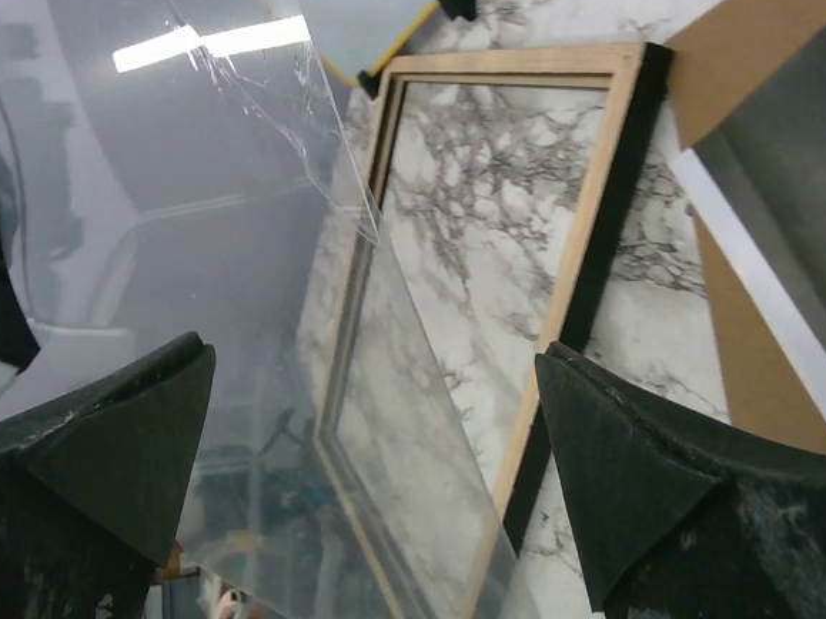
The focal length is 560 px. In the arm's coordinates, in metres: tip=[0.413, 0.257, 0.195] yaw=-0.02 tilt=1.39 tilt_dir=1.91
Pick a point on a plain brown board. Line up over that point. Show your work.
Plain brown board: at (733, 47)
Going straight down, the gripper lands at: (763, 381)
Gap right in the picture ≈ 0.021 m (as if seen from straight overhead; perspective puts the point's pixel left of the landing spot)
Gap up in the picture ≈ 0.145 m
Picture right, in the arm's axes = (cos(yaw), sin(yaw)) = (cos(-0.02), sin(-0.02)) = (1.000, -0.020)
Picture up, in the arm's axes = (-sin(yaw), cos(yaw)) = (0.020, 1.000)
Move = gap right × picture right + gap up × picture up = 0.021 × (1.000, -0.020) + 0.145 × (0.020, 1.000) = (0.024, 0.145) m
New position = tip + move = (0.413, 0.257) + (0.024, 0.145) = (0.437, 0.402) m
Distance to move = √(0.024² + 0.145²) = 0.147 m
Lined up before the move (within 0.02 m)? 0.147 ≥ 0.02, so no
